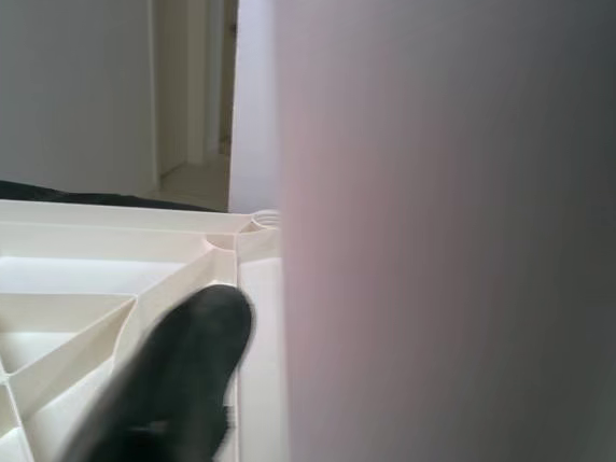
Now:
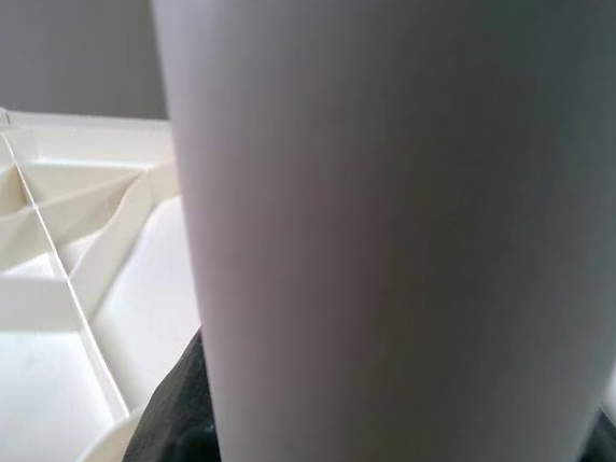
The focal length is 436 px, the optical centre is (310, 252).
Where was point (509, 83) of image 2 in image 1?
out of view
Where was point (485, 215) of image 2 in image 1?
out of view
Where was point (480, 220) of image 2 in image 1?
out of view
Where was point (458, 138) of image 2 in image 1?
out of view
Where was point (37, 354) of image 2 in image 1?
out of view
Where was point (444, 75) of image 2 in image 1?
out of view
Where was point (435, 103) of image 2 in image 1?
out of view
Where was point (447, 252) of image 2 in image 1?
out of view
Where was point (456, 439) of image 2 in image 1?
out of view
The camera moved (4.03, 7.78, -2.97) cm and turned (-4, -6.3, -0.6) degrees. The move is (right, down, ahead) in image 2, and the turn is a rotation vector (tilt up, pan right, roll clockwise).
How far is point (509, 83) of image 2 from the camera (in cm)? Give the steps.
Same point in image 1: out of view, so can't triangulate
Depth by eye: about 4.0 cm
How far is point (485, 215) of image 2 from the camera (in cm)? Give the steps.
Same point in image 1: out of view, so can't triangulate
Depth by eye: about 4.4 cm
